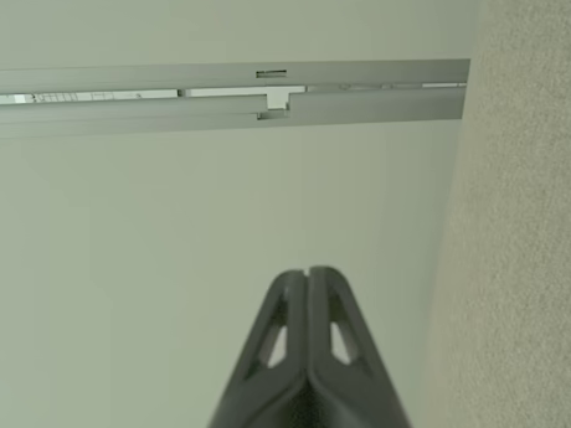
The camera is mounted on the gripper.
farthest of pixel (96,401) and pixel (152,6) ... pixel (96,401)
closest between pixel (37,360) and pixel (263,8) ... pixel (263,8)
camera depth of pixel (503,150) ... 310 millimetres
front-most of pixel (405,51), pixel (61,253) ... pixel (405,51)
